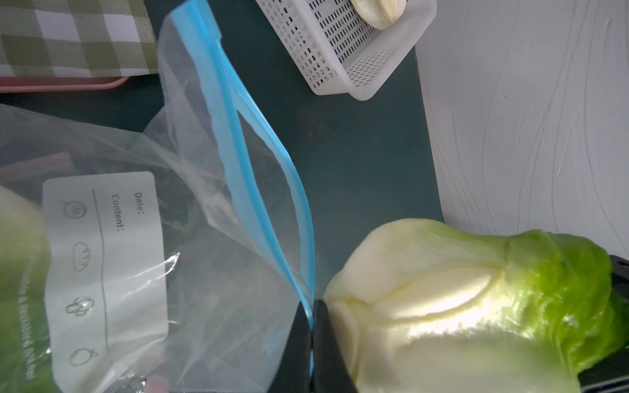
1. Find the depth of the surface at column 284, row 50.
It's roughly 0.343 metres from the lens.
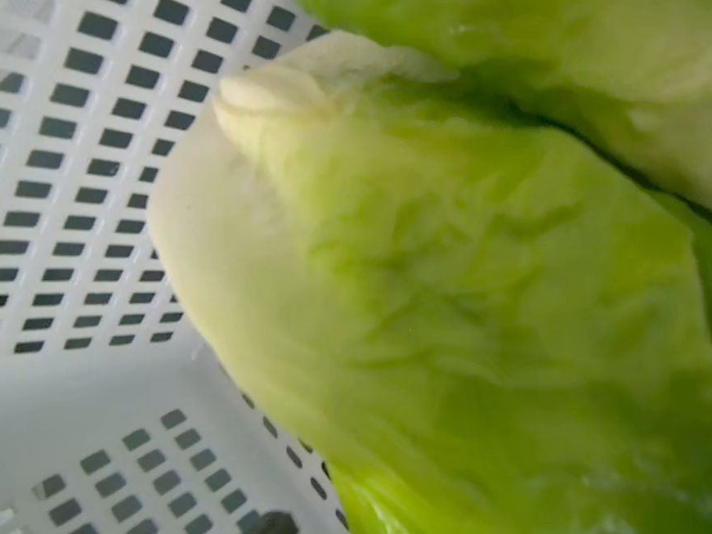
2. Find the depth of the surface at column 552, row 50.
It's roughly 0.076 metres from the lens.
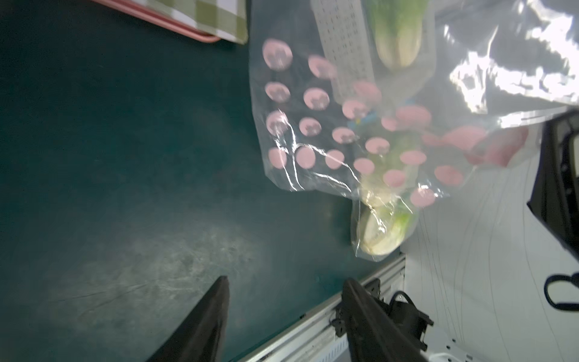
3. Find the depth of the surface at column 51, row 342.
It's roughly 0.176 metres from the lens.
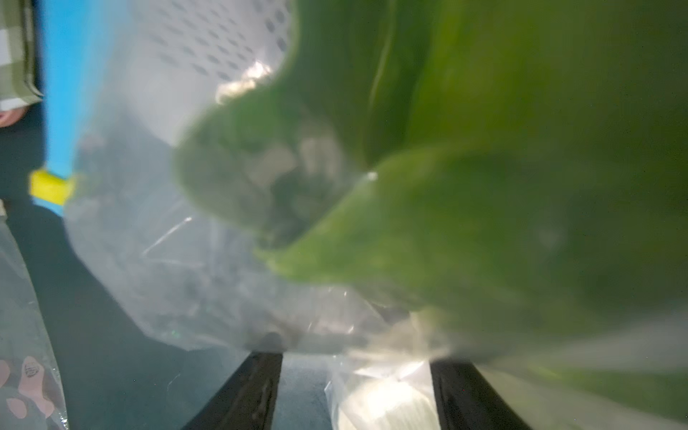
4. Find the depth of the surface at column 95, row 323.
It's roughly 0.236 metres from the lens.
